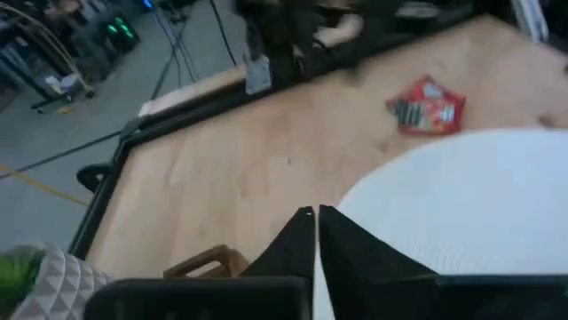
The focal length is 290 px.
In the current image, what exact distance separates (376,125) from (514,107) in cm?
16.0

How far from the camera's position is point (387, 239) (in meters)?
0.289

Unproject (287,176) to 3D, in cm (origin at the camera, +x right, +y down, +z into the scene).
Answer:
(0.2, 1.9, 39.6)

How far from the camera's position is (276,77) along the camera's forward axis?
54.1 cm

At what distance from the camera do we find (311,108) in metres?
0.480

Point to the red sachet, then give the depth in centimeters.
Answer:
[426,112], 37.0 centimeters

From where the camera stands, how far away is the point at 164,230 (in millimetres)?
410

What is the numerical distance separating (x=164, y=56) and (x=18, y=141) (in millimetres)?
2000

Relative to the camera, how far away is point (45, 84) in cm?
360.7

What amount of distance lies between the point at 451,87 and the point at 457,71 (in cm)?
3.8

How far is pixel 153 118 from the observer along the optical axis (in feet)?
2.014

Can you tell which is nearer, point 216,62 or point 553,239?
point 553,239

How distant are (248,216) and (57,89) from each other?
4.408 m

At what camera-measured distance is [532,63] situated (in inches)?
14.90

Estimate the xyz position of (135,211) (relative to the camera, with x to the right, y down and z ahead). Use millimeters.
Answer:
(-244, 78, 462)

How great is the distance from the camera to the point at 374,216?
0.311 metres

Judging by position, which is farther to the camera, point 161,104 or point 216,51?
point 216,51

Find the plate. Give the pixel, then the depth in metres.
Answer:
[461, 196], 0.291 metres

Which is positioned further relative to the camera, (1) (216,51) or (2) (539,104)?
(1) (216,51)
